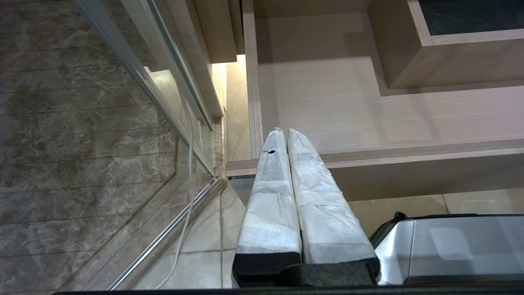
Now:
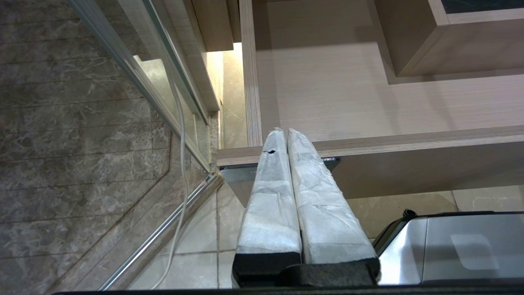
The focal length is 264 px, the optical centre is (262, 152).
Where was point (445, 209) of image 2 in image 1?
[436, 211]
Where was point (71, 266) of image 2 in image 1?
[84, 263]
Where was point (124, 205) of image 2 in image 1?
[133, 206]
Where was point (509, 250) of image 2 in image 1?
[487, 249]
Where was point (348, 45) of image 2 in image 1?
[344, 59]
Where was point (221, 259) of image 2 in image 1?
[224, 258]
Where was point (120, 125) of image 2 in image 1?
[129, 131]
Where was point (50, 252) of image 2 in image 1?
[65, 250]
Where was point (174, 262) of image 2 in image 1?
[180, 260]
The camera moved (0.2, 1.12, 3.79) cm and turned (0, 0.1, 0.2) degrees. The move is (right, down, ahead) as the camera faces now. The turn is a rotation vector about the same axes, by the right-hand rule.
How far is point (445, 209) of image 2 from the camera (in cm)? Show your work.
Match in image 1: (436, 211)
Lens distortion: small
Without the rotation = (436, 211) rotated by (0, -0.1, -0.2) degrees = (436, 210)
Shift in x = 436 - 445 = -9 px, too small to triangulate
Estimated depth ≈ 63.6 cm
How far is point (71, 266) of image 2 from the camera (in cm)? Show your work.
Match in image 1: (84, 263)
Lens distortion: small
Without the rotation = (84, 263) rotated by (0, -0.1, -0.2) degrees = (84, 264)
Shift in x = 84 - 71 = 13 px
Pixels from centre = 84 - 262 = -178 px
Depth = (focal length × move right - pixels from centre × move ahead) / shift = (264 × 0.2 - (-178) × 3.79) / 13 = (52.8 - (-674.62)) / 13 = 727.42 / 13 = 56.0 cm
